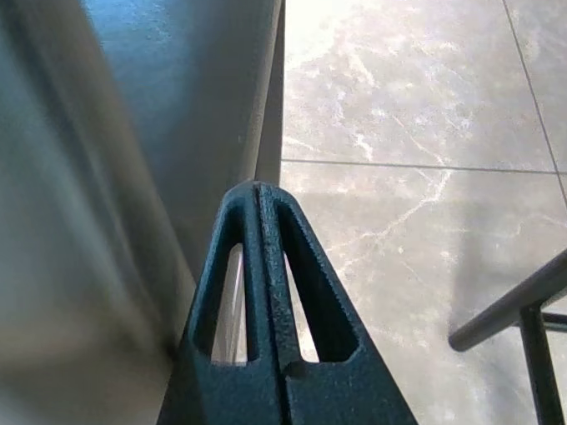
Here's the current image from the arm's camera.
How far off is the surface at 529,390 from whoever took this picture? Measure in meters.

Around 0.764 m.

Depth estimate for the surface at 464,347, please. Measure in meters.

Around 0.776 m.

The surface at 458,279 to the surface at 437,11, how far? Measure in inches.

Around 26.9 in.

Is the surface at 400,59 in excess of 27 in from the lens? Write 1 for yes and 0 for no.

1

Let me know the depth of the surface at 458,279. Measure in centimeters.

Around 86.0 cm.

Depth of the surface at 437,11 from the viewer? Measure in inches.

Around 49.6 in.

